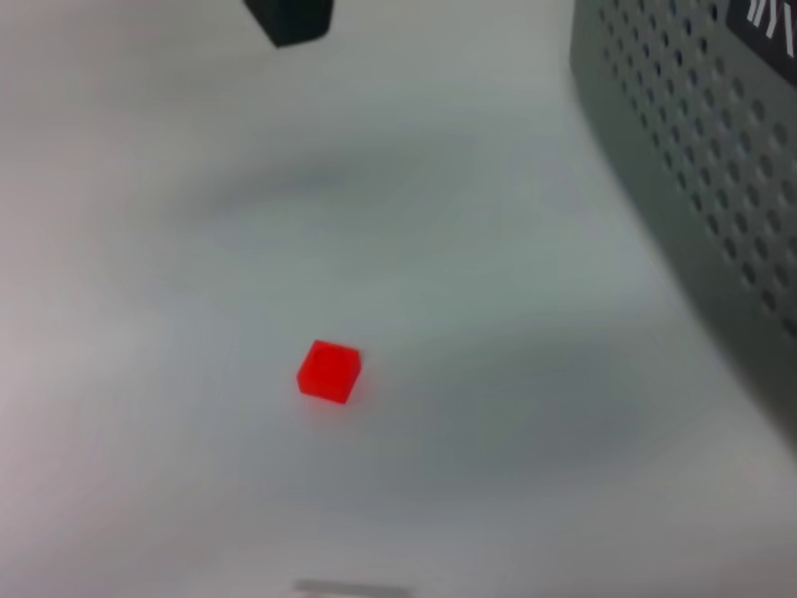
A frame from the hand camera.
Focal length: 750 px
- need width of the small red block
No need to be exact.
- roughly 2 centimetres
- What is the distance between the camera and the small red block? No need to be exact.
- roughly 23 centimetres
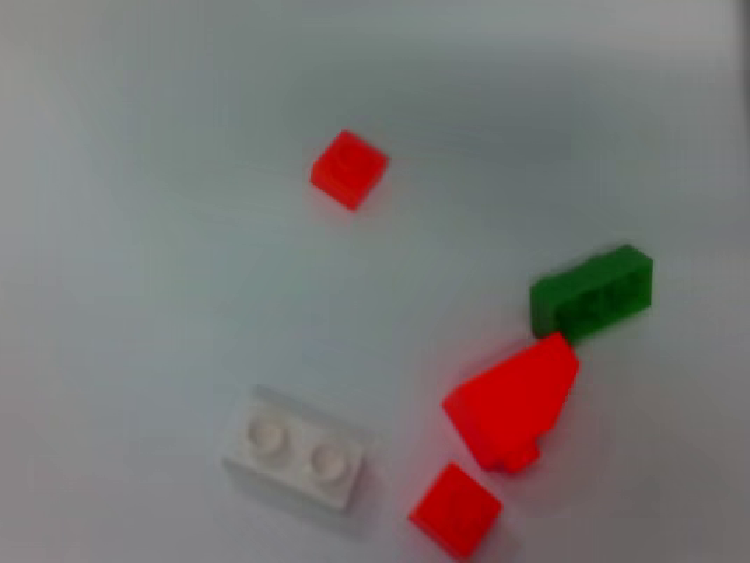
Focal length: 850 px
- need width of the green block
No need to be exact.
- roughly 2 centimetres
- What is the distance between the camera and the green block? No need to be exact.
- roughly 22 centimetres
